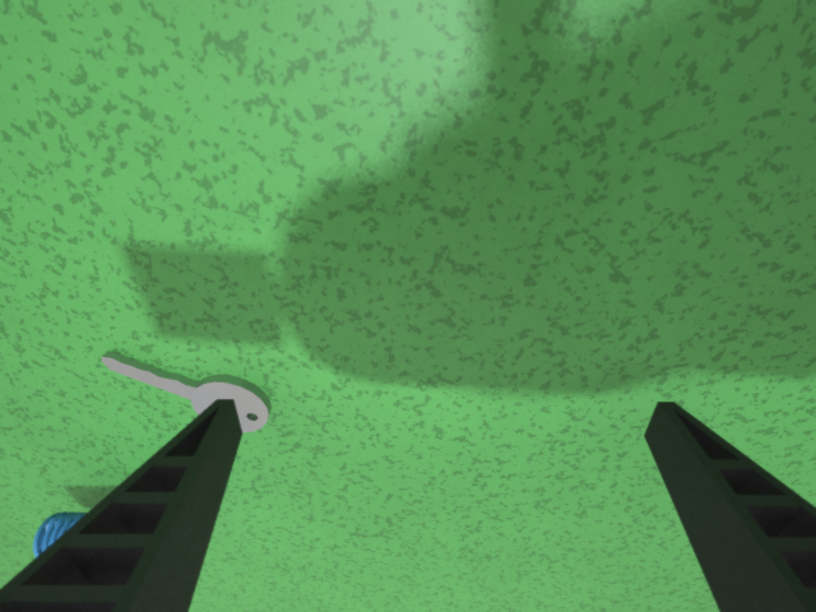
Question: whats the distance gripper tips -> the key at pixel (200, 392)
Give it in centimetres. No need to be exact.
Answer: around 9 centimetres

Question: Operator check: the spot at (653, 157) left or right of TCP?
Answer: right

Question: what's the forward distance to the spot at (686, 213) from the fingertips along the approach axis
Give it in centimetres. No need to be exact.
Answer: around 2 centimetres

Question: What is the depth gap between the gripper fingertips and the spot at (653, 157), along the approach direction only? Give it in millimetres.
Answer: around 20 millimetres

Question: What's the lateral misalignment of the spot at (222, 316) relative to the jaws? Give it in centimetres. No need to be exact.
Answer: left by 6 centimetres

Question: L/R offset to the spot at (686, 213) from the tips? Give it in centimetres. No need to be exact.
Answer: right by 6 centimetres

